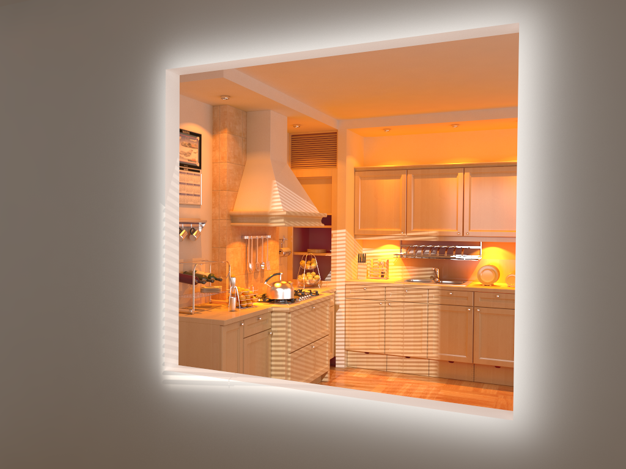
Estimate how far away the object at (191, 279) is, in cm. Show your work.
Endpoints: (179, 277), (205, 282)
Real size ≈ 20.9 cm
Apparent size = sqrt((205 - 179)^2 + (282 - 277)^2) = 26 px
Focal length ≈ 540 px
Distance from the camera = focal length * real size / apparent size = 540 * 20.9 / 26 = 434.1 cm
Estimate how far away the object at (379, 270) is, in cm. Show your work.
Endpoints: (367, 268), (388, 268)
Real size ≈ 24.0 cm
Apparent size = 388 - 367 = 21 px
Distance from the camera = focal length * real size / apparent size = 540 * 24.0 / 21 = 617.1 cm
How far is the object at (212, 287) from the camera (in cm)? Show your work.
Endpoints: (200, 288), (221, 287)
Real size ≈ 17.5 cm
Apparent size = sqrt((221 - 200)^2 + (288 - 287)^2) = 21 px
Distance from the camera = focal length * real size / apparent size = 540 * 17.5 / 21 = 450.0 cm
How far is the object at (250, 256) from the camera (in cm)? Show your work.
Endpoints: (250, 236), (250, 271)
Real size ≈ 32.2 cm
Apparent size = 271 - 236 = 35 px
Distance from the camera = focal length * real size / apparent size = 540 * 32.2 / 35 = 496.8 cm
